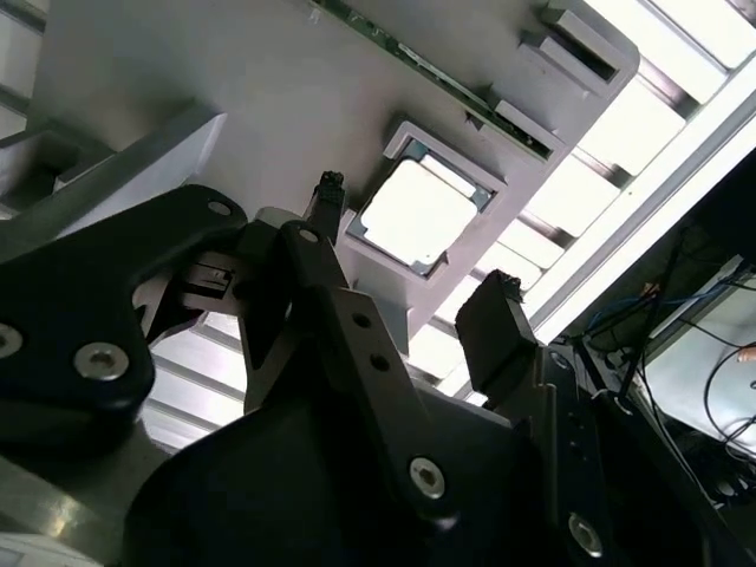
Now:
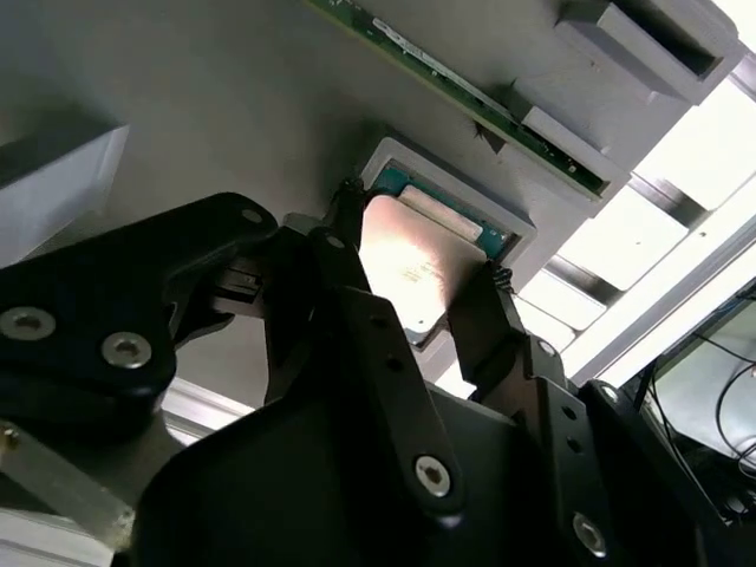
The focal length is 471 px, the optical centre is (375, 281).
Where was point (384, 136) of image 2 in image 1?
[403, 120]
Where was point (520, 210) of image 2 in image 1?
[497, 174]
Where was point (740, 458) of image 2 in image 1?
[727, 441]
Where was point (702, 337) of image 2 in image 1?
[689, 323]
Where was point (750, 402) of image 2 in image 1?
[737, 386]
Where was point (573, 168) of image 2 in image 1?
[530, 141]
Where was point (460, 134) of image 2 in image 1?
[454, 119]
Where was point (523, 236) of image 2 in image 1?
[499, 191]
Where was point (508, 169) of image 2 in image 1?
[487, 143]
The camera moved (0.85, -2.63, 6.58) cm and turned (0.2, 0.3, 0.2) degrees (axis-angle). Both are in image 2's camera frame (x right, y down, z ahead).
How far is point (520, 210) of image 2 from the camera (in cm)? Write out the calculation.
Same point in image 1: (497, 174)
Lens distortion: small
Without the rotation = (497, 174) rotated by (-0.2, -0.3, -0.2) degrees = (494, 175)
Shift in y = 175 - 210 = -35 px
Pixels from centre = 175 - 281 = -106 px
Depth = (focal length × move down - pixels from centre × move ahead) / shift = (471 × (-2.63) - (-106) × 6.58) / (-35) = (-1238.73 - (-697.48)) / (-35) = -541.25 / (-35) = 15.5 cm
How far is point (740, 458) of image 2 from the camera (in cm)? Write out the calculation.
Same point in image 1: (727, 441)
Lens distortion: small
Without the rotation = (727, 441) rotated by (-0.2, -0.3, -0.2) degrees = (724, 441)
Shift in y = 441 - 458 = -17 px
Pixels from centre = 441 - 281 = 160 px
Depth = (focal length × move down - pixels from centre × move ahead) / shift = (471 × (-2.63) - 160 × 6.58) / (-17) = (-1238.73 - 1052.8) / (-17) = -2291.53 / (-17) = 134.8 cm
